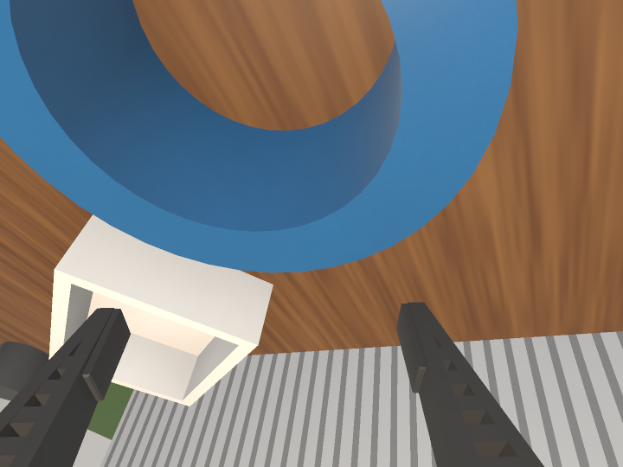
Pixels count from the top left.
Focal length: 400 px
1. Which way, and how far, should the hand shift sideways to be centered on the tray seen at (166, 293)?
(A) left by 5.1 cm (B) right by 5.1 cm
A
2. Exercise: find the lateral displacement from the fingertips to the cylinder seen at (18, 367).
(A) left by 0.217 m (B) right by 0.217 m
A
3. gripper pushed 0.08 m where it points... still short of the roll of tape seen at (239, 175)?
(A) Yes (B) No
B
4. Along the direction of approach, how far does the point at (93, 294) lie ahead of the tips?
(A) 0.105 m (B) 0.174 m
A
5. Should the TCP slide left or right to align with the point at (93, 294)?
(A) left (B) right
A
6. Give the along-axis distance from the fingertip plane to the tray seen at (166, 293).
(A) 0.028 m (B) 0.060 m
B
